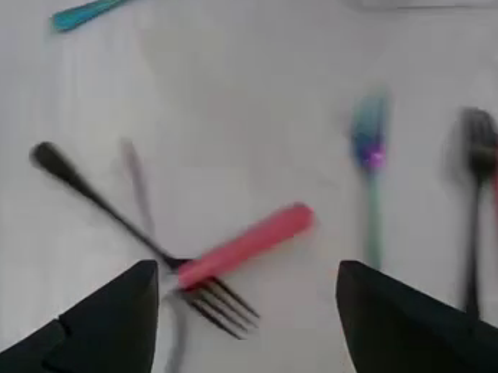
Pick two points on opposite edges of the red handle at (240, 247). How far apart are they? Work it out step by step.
True size ≈ 9.6 cm
Edge pixels: (180, 280), (310, 210)
Apparent size = sqrt((310 - 180)^2 + (280 - 210)^2) = 148 px
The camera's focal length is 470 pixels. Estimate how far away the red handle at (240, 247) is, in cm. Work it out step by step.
Distance from the camera = focal length * true size / apparent size = 470 * 9.6 / 148 = 30.5 cm
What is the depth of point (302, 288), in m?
0.321
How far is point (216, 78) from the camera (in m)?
0.387
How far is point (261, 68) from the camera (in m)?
0.394
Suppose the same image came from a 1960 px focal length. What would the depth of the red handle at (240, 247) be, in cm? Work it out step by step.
Distance from the camera = focal length * true size / apparent size = 1960 * 9.6 / 148 = 127.1 cm
